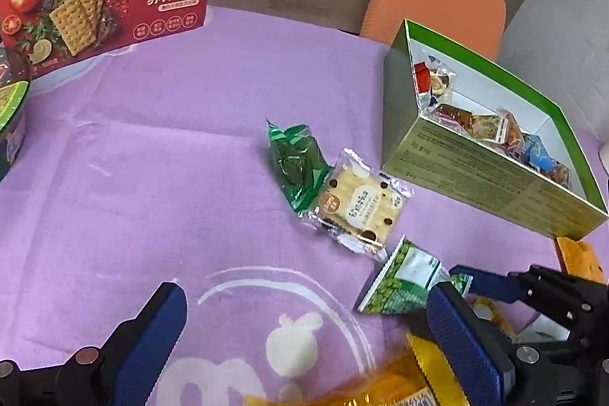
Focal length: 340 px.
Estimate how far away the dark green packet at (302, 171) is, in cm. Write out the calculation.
Actual size: about 5.7 cm
Edges: (279, 128), (316, 198)
Size in the image = sqrt((316 - 279)^2 + (198 - 128)^2) = 79 px
Depth = focal length * actual size / size in the image = 340 * 5.7 / 79 = 24.5 cm
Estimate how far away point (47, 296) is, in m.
0.153
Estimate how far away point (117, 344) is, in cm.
7.2
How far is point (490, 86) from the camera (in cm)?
40.7
